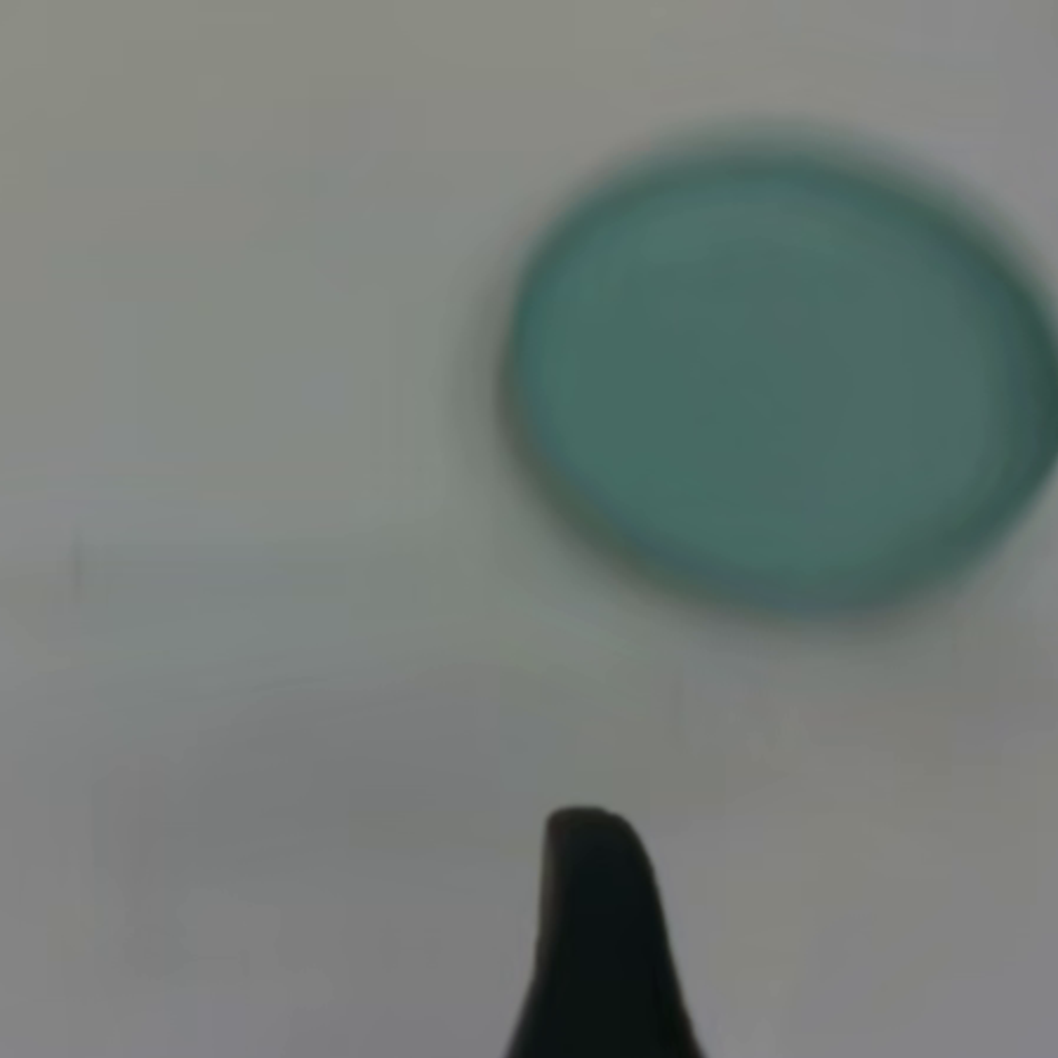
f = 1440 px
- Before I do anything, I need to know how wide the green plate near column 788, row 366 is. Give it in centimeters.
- About 20 cm.
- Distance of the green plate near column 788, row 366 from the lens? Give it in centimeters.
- About 53 cm.
